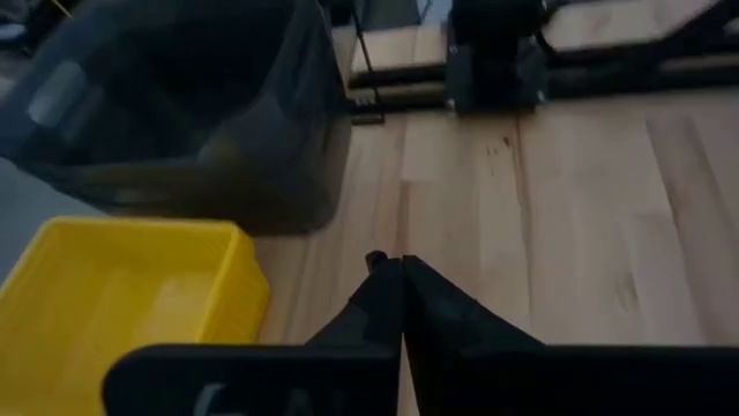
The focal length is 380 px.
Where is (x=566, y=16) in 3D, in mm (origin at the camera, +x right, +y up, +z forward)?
(299, 300, 570)

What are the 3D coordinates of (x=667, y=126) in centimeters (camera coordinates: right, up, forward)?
(35.2, 10.1, 43.9)

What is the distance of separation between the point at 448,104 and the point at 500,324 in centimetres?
47.1

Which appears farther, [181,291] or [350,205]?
[350,205]

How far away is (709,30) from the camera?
395mm

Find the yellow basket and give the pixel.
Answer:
(121, 301)

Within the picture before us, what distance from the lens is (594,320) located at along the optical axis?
1.143 feet

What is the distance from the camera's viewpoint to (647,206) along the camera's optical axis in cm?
39.5

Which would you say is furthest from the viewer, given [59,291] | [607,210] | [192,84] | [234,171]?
[607,210]

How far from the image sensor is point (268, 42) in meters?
0.299

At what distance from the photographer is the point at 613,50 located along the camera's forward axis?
50.2 cm

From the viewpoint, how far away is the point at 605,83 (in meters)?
0.472

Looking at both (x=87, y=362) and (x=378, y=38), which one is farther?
(x=378, y=38)

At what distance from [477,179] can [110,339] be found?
395 millimetres

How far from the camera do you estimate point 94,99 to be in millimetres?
285

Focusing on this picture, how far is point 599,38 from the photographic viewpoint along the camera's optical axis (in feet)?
1.733

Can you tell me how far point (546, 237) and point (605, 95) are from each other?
228 millimetres

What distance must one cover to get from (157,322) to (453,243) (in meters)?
0.294
